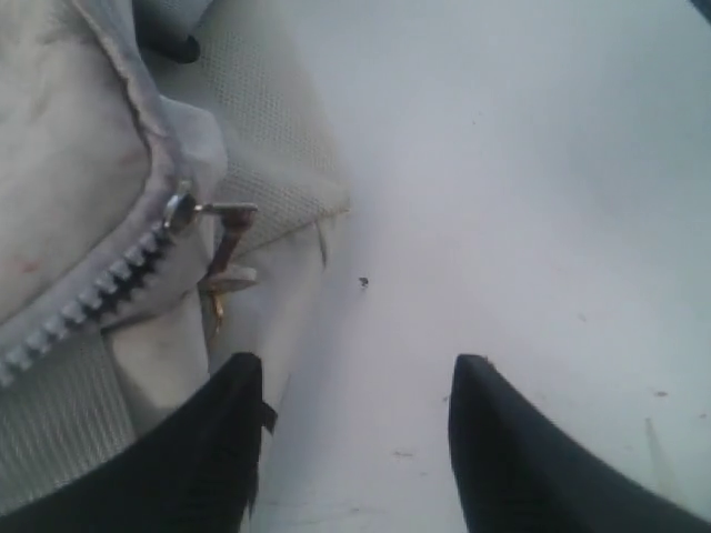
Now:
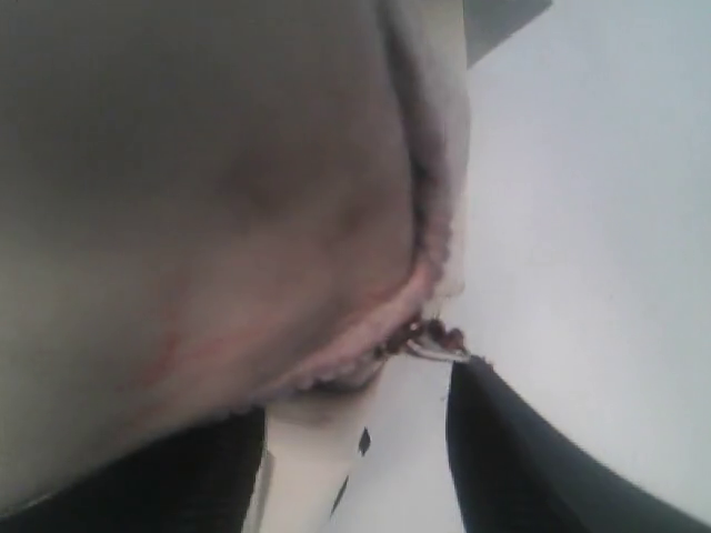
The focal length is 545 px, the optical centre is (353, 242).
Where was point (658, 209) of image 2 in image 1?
[508, 24]
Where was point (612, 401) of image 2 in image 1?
[517, 239]
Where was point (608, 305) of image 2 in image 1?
[478, 141]
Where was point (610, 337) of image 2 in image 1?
[492, 173]
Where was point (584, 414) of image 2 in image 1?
[487, 264]
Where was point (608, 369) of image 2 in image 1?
[500, 207]
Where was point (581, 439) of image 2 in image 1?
[491, 291]
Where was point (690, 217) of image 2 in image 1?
[550, 21]
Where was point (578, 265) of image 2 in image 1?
[427, 111]
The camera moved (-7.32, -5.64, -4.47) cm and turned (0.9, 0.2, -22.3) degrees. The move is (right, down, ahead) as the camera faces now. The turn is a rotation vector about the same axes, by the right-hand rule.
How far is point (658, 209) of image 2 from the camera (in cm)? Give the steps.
Match in image 1: (508, 24)
Lens distortion: small
Without the rotation = (508, 24) rotated by (-0.9, -0.2, 22.3) degrees = (574, 108)
Disparity in y = 108 − 209 = -101 px
Pixels from centre = 108 − 242 = -134 px
Depth = (focal length × move down − pixels from centre × move ahead) / disparity = (545 × (-5.64) − (-134) × (-4.47)) / (-101) = (-3073.8 − 598.98) / (-101) = -3672.78 / (-101) = 36.4 cm
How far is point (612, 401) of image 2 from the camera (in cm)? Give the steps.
Match in image 1: (517, 239)
Lens distortion: small
Without the rotation = (517, 239) rotated by (-0.9, -0.2, 22.3) degrees = (502, 309)
Disparity in x = 502 − 612 = -110 px
Pixels from centre = 502 − 353 = 149 px
Depth = (focal length × move right − pixels from centre × move ahead) / disparity = (545 × (-7.32) − 149 × (-4.47)) / (-110) = (-3989.4 − (-666.03)) / (-110) = -3323.37 / (-110) = 30.2 cm
